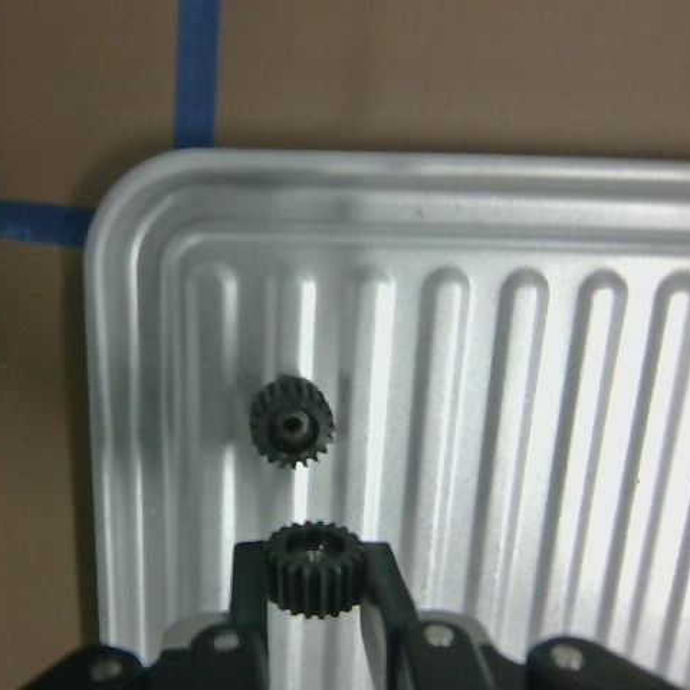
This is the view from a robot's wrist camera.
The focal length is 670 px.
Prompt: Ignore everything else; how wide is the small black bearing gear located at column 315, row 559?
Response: 2.0cm

